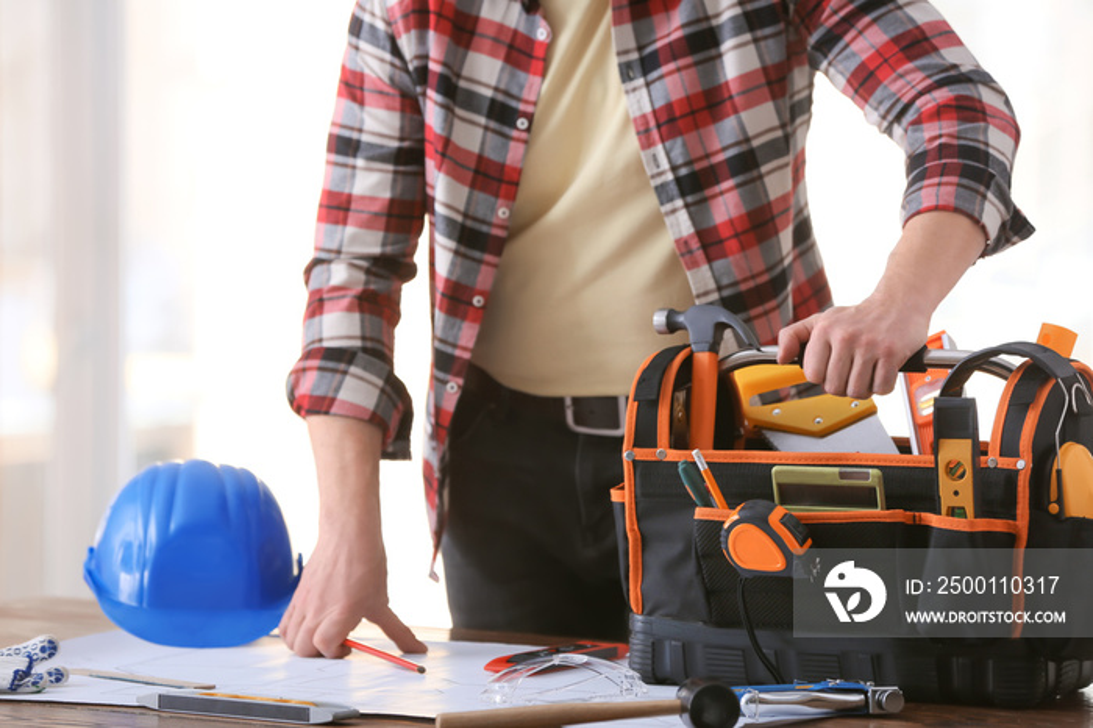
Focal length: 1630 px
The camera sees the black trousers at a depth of 2.22 meters.
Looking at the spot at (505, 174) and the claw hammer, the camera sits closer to the claw hammer.
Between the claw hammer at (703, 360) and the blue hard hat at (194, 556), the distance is 0.66 meters.
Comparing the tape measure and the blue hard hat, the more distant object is the blue hard hat.
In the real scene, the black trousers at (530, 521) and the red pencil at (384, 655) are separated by 0.35 meters, point to point.
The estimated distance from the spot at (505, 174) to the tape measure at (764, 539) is 0.75 meters.
